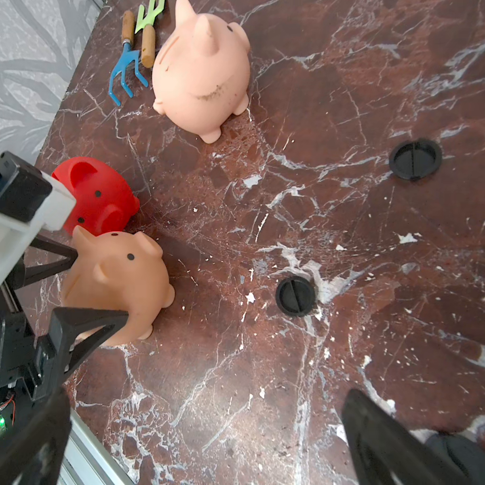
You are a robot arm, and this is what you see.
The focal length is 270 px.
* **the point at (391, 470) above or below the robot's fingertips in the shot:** Below
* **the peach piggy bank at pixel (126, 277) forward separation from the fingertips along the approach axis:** 15.9cm
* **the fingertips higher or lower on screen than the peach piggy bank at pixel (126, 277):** Lower
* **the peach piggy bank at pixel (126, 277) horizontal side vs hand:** Left
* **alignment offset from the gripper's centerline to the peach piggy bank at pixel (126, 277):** 7.6cm to the left, then 5.7cm down
